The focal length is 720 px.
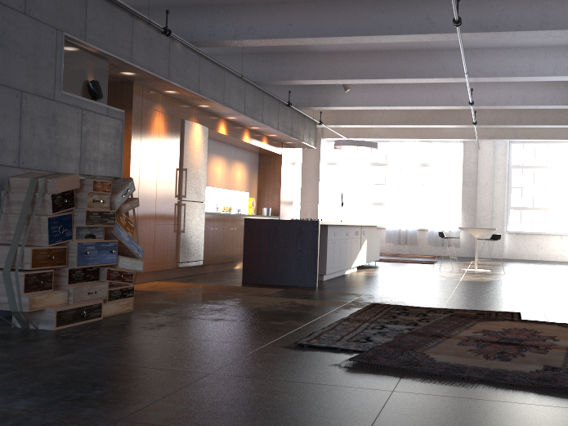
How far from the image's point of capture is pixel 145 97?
32.7ft

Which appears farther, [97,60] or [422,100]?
[422,100]

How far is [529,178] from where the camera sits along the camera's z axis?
2293 centimetres

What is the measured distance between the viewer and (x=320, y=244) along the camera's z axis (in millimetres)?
11560

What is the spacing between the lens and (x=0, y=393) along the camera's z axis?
3733mm

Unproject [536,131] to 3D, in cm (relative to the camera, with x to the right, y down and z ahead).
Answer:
(704, -228, 2002)

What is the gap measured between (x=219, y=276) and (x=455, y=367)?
292 inches

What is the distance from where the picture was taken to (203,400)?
373cm

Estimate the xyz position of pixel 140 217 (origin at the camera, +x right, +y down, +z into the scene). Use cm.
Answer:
(-195, 7, 993)

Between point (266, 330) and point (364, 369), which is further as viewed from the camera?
point (266, 330)

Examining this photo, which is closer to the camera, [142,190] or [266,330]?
[266,330]

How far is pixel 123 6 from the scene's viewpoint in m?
8.11

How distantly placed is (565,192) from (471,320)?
17.2 metres

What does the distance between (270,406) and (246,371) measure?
2.77 feet

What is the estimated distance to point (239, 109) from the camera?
12.1 m

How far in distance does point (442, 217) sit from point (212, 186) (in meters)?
11.5

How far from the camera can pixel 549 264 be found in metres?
20.0

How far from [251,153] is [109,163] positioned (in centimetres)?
800

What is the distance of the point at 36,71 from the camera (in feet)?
22.3

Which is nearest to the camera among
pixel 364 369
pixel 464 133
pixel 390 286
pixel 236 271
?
pixel 364 369

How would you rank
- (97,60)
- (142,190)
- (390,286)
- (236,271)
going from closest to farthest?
(97,60) < (142,190) < (390,286) < (236,271)

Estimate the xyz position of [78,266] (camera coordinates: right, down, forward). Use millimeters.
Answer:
(-1762, 462, 6239)

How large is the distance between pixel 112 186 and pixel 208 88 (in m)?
4.25
